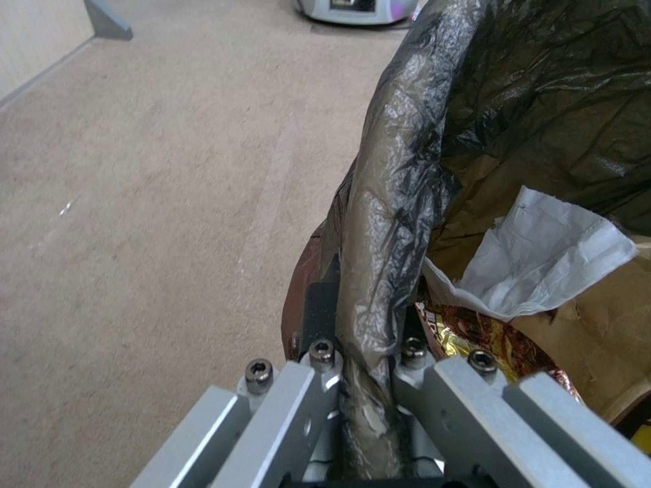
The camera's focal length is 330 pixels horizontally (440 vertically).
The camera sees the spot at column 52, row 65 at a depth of 95.7 cm.
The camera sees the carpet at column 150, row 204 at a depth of 68.0 cm.
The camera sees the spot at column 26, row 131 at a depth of 80.3 cm.
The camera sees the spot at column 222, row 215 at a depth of 67.2 cm.
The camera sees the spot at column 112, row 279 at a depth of 57.7 cm.
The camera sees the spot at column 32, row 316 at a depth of 52.9 cm.
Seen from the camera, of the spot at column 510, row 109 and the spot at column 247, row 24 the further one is the spot at column 247, row 24.
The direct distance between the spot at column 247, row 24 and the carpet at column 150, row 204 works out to 77.9 cm.
